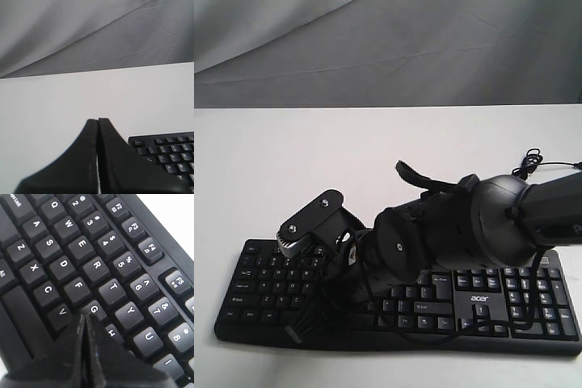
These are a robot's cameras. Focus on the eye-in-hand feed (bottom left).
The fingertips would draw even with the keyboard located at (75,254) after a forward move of 3.7 centimeters.
